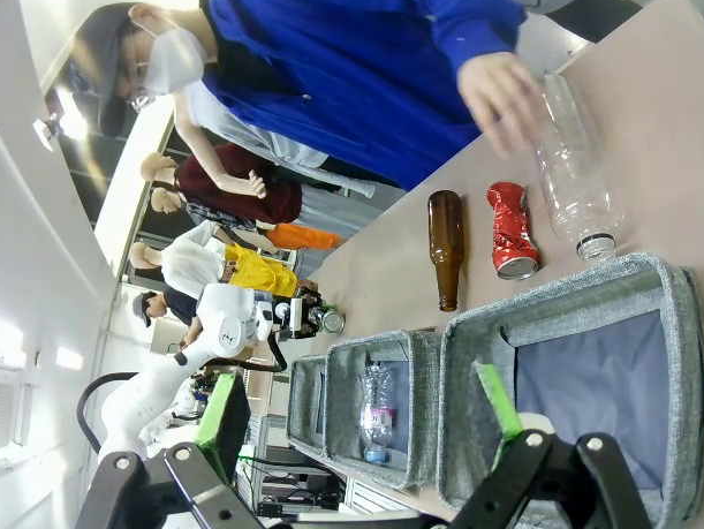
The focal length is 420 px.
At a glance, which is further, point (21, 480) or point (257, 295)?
point (21, 480)

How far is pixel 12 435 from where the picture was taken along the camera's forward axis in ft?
6.950

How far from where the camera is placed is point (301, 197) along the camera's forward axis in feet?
6.904

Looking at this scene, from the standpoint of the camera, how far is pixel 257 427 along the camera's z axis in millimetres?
2224

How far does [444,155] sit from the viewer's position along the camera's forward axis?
756 millimetres

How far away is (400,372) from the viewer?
0.724 meters

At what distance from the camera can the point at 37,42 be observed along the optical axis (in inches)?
79.58

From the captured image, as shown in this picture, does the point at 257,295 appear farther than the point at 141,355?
No

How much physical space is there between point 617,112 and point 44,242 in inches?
139.39

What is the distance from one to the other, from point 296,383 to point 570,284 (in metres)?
0.868

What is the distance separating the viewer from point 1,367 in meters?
2.057

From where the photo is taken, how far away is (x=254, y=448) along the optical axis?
2182 millimetres

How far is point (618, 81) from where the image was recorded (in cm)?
39.7

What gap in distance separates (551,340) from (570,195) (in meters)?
0.167

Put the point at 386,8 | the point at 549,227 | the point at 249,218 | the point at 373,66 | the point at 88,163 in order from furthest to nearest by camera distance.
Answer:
the point at 88,163 > the point at 249,218 > the point at 373,66 > the point at 386,8 > the point at 549,227

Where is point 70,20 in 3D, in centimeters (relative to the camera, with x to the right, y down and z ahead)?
(-214.5, -188.6, 229.6)

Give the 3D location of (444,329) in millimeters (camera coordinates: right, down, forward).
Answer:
(147, 102, 649)

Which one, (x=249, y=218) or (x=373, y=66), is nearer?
(x=373, y=66)

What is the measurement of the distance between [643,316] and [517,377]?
7.13 inches

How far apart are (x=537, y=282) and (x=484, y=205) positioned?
178 mm

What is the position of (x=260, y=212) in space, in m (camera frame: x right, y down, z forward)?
(-0.463, -0.265, 2.086)

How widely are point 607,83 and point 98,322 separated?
205.85 inches

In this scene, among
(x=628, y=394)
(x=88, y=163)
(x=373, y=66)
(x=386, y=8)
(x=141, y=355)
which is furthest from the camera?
(x=141, y=355)
